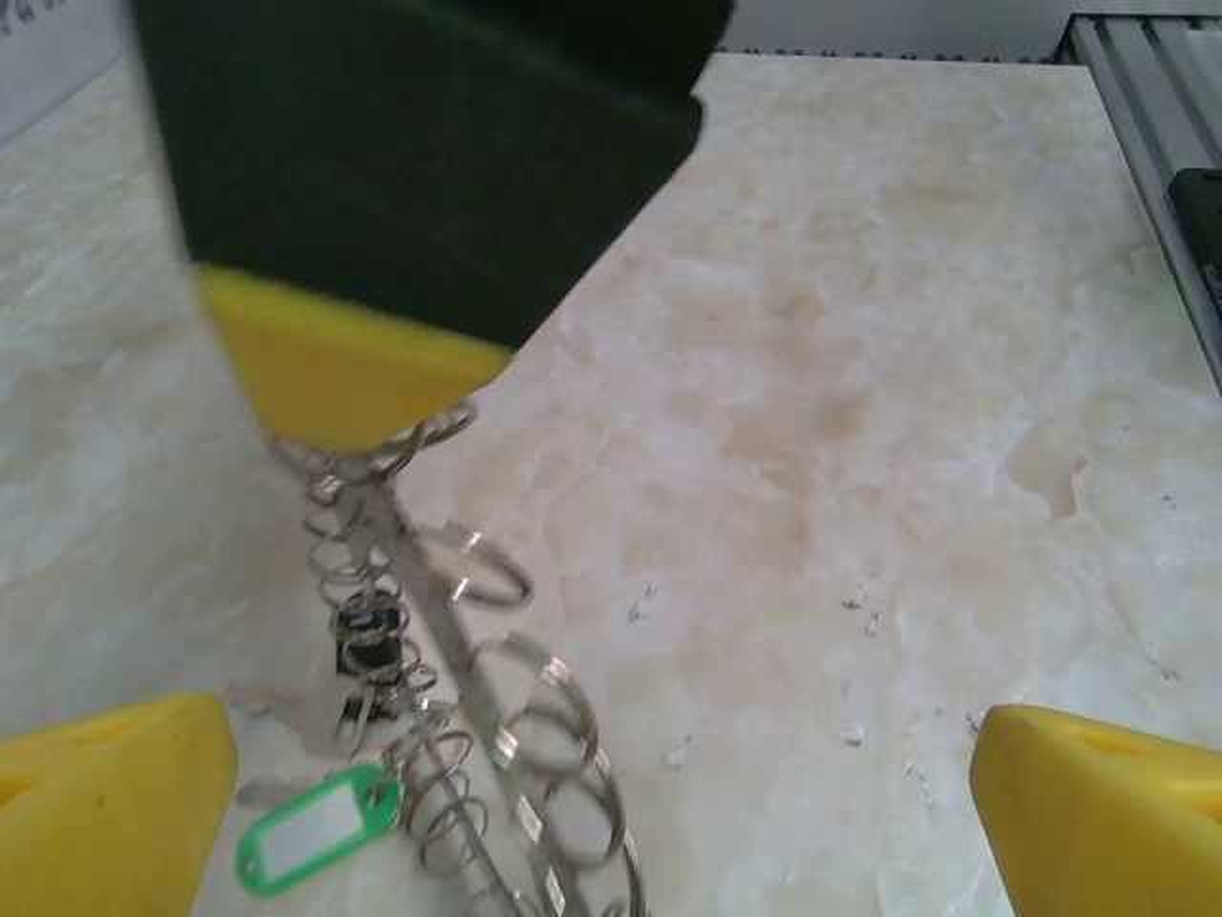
(1) Measure the width of the green tag located at [350, 810] from the image. I need it in inches.
Solution: 0.9 inches
